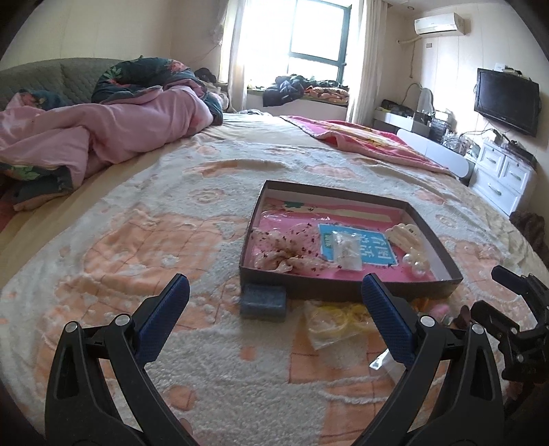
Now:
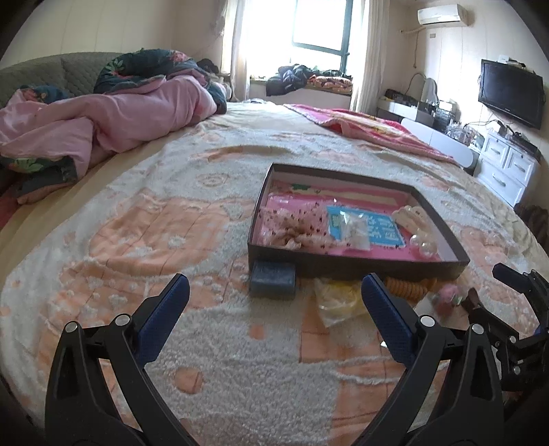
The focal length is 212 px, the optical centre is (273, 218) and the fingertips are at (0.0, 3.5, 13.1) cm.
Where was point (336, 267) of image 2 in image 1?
[326, 289]
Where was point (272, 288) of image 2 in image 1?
[263, 310]
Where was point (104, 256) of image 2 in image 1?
[99, 272]
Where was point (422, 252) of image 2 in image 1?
[415, 271]
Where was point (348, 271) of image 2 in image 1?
[338, 293]
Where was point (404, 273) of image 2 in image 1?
[396, 293]
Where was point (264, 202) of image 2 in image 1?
[256, 221]
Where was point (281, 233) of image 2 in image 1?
[273, 256]
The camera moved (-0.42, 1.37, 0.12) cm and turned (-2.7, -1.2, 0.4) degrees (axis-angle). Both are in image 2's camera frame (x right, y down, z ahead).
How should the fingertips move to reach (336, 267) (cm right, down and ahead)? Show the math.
Match in image 1: (326, 289)
Lens distortion: too large to triangulate
Depth by eye: about 20.2 cm
Right of the camera: about 6.2 cm
Down from the camera: about 4.9 cm
From the fingertips = (right, down, depth) - fingertips = (6.2, 4.9, 20.2) - (0.0, 3.5, 13.1) = (6.2, 1.4, 7.1) cm
Between the fingers? no
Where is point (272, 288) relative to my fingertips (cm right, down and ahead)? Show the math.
Match in image 1: (263, 310)
Lens distortion: too large to triangulate
Depth by eye: about 18.4 cm
Right of the camera: about -0.1 cm
Down from the camera: about 6.3 cm
From the fingertips = (right, down, depth) - fingertips = (-0.1, 6.3, 18.4) - (0.0, 3.5, 13.1) = (-0.1, 2.8, 5.3) cm
Between the fingers? no
